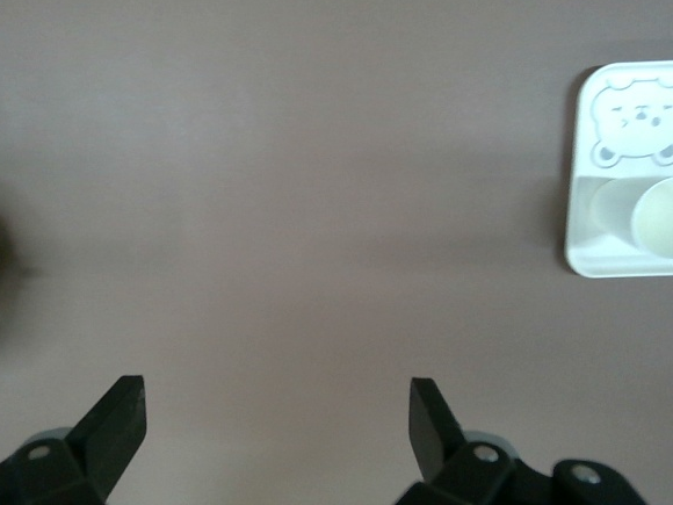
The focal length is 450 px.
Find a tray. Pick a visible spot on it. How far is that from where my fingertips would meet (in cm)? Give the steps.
Where the fingertips would meet: at (277, 401), depth ≈ 16.4 cm
Tray: at (598, 254), depth ≈ 48.3 cm
Ahead = object depth − fingertip depth = 48.3 − 16.4 = 31.9 cm
Right of the fingertips ≈ 32.8 cm
Down from the fingertips ≈ -3.7 cm
Distance = √(ahead² + right² + down²) = √(31.9² + 32.8² + (-3.7)²) = 45.9 cm
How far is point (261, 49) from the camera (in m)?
0.455
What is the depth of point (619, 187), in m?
0.446
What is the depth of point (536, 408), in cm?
53.0
